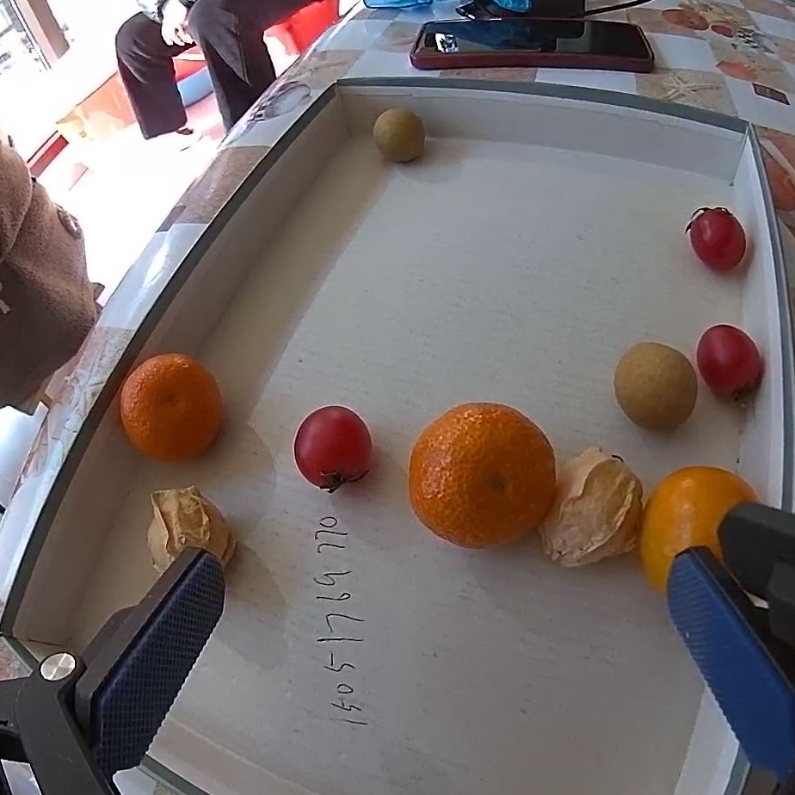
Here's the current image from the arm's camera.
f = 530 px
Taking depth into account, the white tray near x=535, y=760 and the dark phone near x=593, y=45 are 0.377 meters apart.
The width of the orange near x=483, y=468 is 0.036 meters.
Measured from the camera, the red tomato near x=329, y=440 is 0.147 meters away.
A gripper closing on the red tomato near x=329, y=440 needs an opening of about 0.023 meters.
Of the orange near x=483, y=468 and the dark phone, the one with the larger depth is the dark phone.
